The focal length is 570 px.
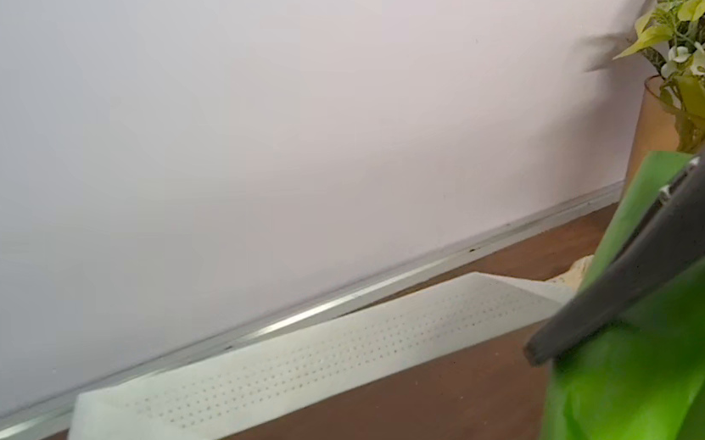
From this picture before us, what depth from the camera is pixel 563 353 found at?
0.439ft

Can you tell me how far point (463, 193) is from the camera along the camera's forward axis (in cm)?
59.1

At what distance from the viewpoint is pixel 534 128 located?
61.3cm

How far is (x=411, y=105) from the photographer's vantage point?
511mm

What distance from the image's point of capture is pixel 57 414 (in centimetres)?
42.6

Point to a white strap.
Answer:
[321, 368]

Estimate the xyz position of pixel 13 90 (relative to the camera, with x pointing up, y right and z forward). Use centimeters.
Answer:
(6.8, -18.1, 36.1)

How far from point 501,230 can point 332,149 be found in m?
0.235

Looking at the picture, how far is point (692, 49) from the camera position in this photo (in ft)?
1.738

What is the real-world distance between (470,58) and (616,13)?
0.728ft

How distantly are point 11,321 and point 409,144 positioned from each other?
0.314 metres

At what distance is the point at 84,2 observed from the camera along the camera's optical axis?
35.8cm

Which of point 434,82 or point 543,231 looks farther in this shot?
point 543,231

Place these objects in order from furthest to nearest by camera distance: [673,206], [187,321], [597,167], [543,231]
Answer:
1. [597,167]
2. [543,231]
3. [187,321]
4. [673,206]

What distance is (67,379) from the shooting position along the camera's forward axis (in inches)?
17.52

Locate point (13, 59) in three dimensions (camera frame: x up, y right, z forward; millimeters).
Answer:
(83, -178, 355)

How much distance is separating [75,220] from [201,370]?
28.7cm

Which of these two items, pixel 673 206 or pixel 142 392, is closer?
pixel 673 206
